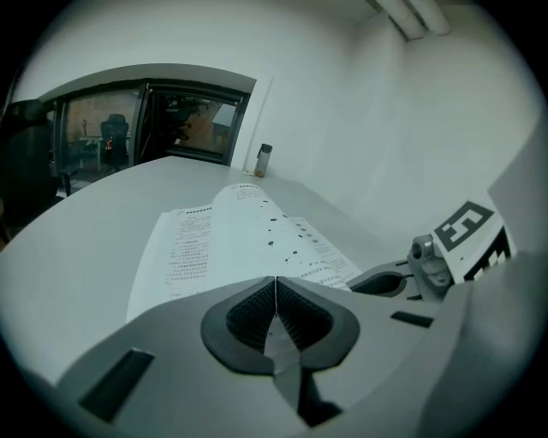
**Question:** Find the depth of the spot at 212,115. I need it in centimeters. Tell me briefly.
**Answer:** Around 129 cm.

**Question:** Straight-line distance, the spot at 372,151 to the spot at 176,290? I need it in centimeters. Tell me briefly.
**Answer:** Best guess: 88 cm.

**Question:** how far away is the spot at 176,290 from the camera in this shot
I need it in centimeters. Tell me briefly.
**Answer:** 11 cm.

**Question:** How far away from the viewer does the spot at 372,151 sit? I need it in centimeters. Answer in a sentence.
**Answer:** It's 55 cm away.

**Question:** Distance, the spot at 380,235 to the spot at 189,136? I need it in centimeters. Tell me briefly.
**Answer:** Straight line: 211 cm.

**Question:** Measure the spot at 380,274 to the spot at 242,179, straight line. I need it in centimeters. Tell me briefly.
**Answer:** About 61 cm, straight-line.

